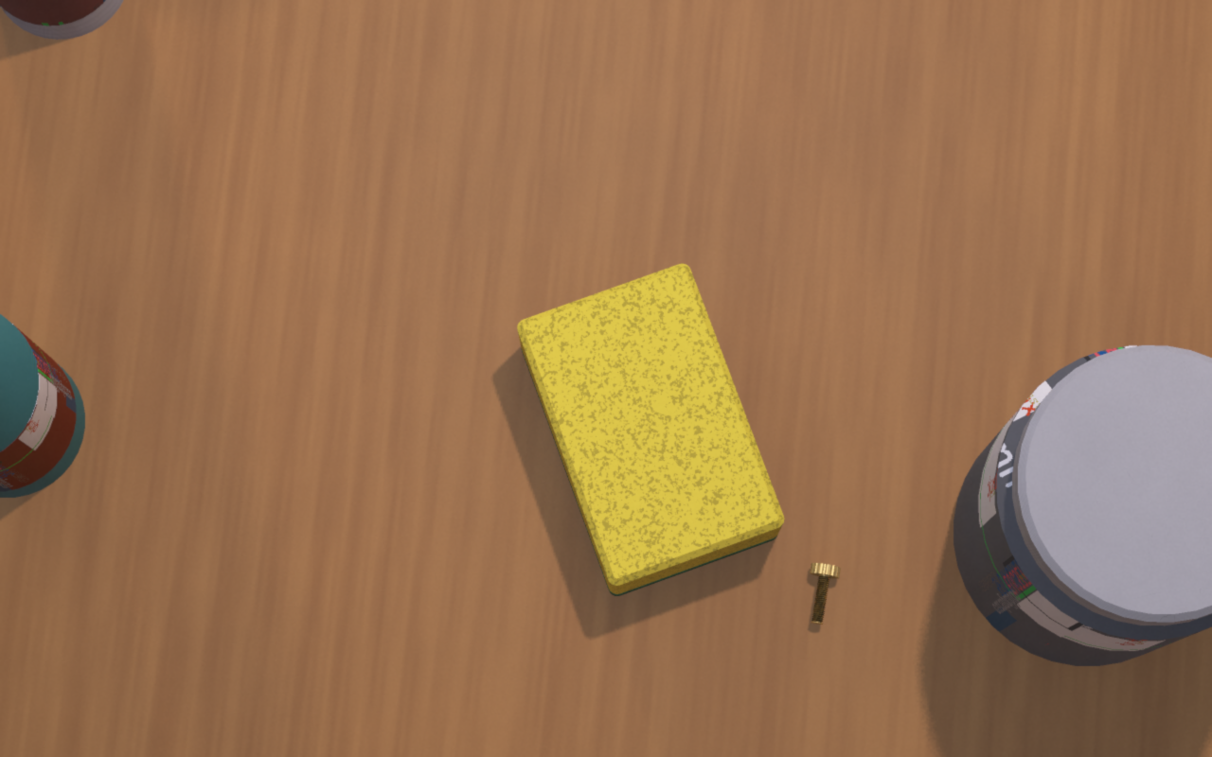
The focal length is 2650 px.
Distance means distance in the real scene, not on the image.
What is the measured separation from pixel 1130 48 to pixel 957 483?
0.16 meters

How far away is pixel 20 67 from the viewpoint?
890 millimetres

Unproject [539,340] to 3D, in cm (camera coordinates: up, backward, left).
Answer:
(1.2, -83.5, 2.1)

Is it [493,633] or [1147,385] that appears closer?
[1147,385]

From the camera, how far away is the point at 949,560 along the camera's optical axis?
858 mm

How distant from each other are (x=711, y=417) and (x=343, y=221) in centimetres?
14.5

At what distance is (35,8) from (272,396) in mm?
147

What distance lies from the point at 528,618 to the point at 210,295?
0.15 meters

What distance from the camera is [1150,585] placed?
2.392 feet

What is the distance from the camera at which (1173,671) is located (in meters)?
0.85

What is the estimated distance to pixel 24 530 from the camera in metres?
0.86

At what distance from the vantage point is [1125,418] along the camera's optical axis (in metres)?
0.74

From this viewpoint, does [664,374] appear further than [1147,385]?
Yes

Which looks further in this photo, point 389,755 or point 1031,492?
point 389,755

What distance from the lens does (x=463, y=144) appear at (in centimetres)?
88.5

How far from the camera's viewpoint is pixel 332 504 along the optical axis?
86.3 cm

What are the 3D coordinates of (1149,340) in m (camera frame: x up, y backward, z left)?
(0.013, -0.871, -0.179)

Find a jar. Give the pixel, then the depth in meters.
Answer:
(1096, 510), 0.733 meters
